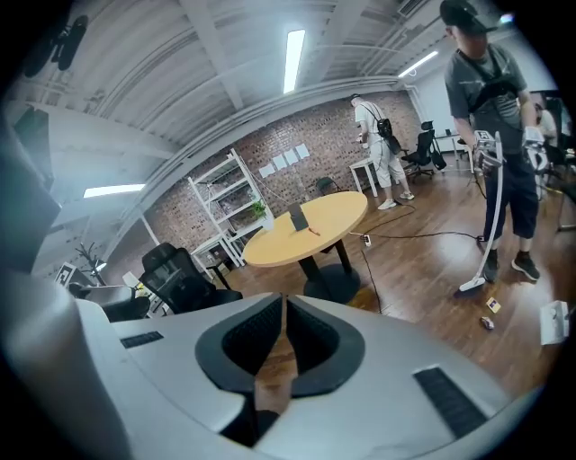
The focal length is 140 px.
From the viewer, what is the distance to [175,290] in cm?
95.4

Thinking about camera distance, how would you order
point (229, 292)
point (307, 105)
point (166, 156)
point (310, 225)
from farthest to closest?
point (307, 105)
point (166, 156)
point (229, 292)
point (310, 225)

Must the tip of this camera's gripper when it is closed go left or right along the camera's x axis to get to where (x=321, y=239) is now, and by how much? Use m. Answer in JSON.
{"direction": "right", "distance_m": 0.179}

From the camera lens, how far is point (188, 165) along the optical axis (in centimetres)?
259.1

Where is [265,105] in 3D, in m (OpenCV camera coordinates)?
(-0.374, -2.415, 2.121)

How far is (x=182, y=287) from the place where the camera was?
1015mm

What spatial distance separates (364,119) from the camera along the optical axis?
142.9 cm

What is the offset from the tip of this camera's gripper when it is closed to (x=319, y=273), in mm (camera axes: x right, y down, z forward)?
(256, 270, 829)

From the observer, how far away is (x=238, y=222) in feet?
10.145

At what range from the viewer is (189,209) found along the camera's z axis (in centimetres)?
289.5

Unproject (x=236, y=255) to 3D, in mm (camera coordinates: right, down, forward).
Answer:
(-972, 548, 2656)

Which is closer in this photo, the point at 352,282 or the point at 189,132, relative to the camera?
the point at 352,282

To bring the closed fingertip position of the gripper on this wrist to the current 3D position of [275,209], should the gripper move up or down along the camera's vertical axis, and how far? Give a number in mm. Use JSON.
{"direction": "up", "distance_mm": 481}

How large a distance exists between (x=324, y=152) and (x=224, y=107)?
233.2cm

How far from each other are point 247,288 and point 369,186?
355.7 cm

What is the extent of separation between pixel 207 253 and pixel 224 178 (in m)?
1.912

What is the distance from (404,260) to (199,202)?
373.6 cm

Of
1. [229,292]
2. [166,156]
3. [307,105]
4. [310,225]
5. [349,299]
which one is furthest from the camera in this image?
[307,105]

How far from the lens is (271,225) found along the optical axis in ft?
3.909

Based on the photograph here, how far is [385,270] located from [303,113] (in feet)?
11.157

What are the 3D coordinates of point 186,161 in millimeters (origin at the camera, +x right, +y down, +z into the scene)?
(-2236, -1552, 2557)

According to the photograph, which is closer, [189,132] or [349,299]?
[349,299]

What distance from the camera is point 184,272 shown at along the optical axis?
3.615 feet

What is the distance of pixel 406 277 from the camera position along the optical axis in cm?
87.1

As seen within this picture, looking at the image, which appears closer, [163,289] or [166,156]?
[163,289]

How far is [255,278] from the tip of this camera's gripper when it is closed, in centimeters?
216.5

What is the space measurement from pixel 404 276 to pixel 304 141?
302.7 cm
